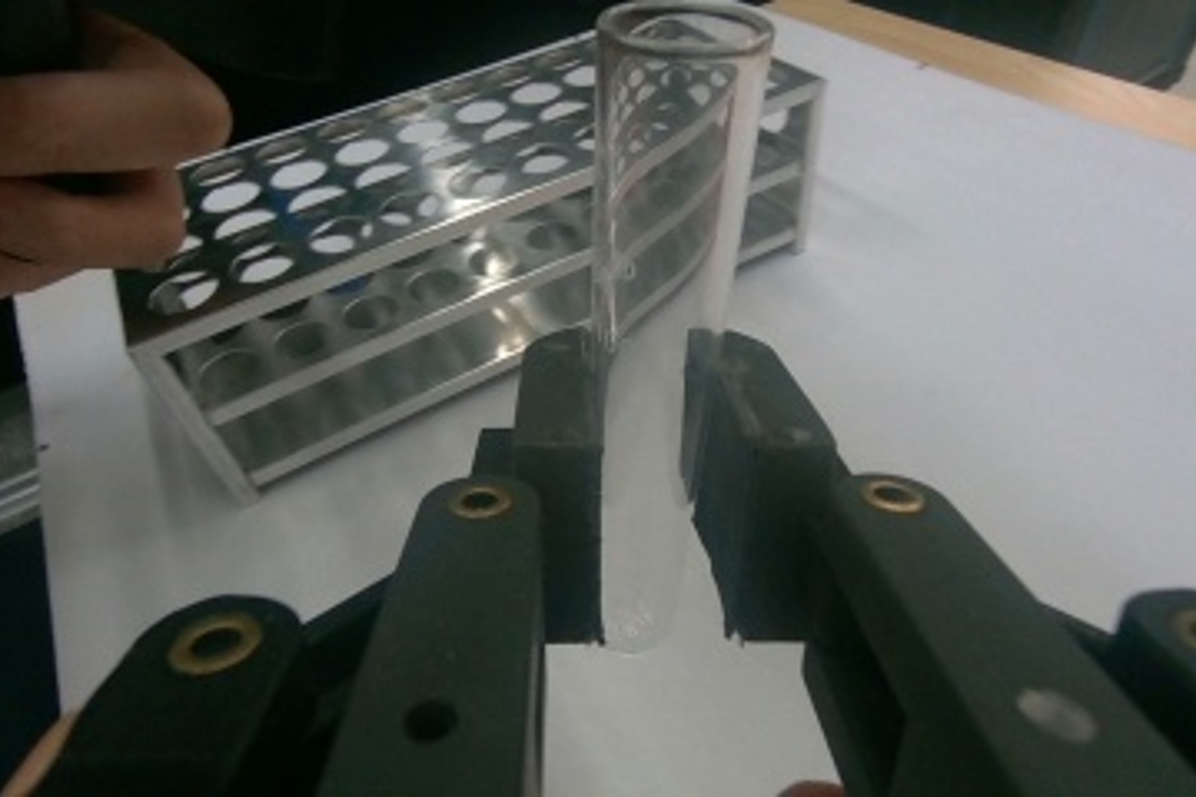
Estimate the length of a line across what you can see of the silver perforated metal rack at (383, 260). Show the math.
Actual span ≈ 11.6 cm
Opposite edges: (322, 120), (458, 389)
Span in the image = sqrt((458 - 322)^2 + (389 - 120)^2) = 301 px
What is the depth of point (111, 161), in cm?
15.0
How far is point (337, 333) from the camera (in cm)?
23.3
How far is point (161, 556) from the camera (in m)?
0.230
